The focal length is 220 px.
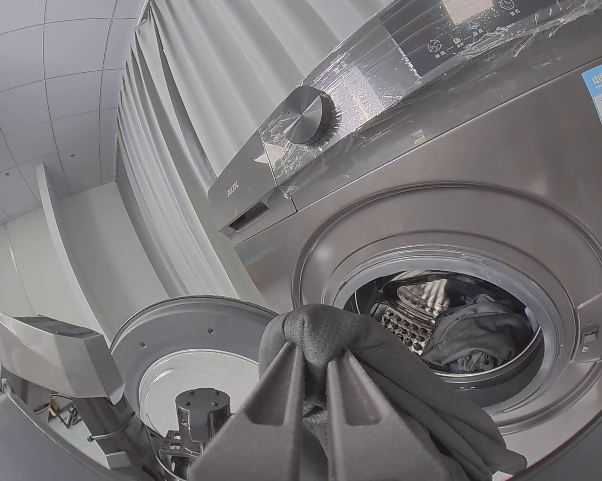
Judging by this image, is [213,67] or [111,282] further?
[111,282]

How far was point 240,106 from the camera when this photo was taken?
93.3 centimetres

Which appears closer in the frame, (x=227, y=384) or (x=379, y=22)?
(x=379, y=22)

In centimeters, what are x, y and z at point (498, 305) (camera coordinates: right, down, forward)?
(39.3, 13.9, 34.3)

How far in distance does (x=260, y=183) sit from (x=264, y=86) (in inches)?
31.15

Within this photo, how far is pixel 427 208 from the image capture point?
185mm

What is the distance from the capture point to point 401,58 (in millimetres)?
131

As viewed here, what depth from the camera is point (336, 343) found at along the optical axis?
8.0 centimetres

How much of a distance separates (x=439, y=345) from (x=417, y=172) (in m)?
0.408

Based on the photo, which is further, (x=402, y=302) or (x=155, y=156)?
(x=155, y=156)

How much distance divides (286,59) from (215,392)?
1.063m

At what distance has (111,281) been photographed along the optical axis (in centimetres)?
301.0

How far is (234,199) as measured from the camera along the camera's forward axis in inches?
13.55

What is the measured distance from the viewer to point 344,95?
0.175 metres

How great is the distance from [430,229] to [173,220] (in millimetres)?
1784

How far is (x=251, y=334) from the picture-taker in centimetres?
34.3

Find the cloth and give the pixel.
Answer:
(377, 373)

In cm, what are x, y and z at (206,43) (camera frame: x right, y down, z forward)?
(-52.8, -105.0, 87.8)
